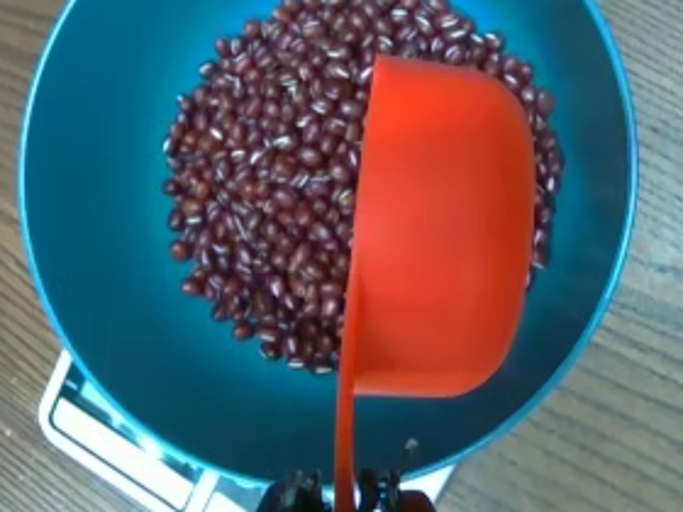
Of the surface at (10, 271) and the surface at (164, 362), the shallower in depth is the surface at (164, 362).
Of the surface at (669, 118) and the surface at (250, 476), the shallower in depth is the surface at (250, 476).
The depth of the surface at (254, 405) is 25 centimeters.
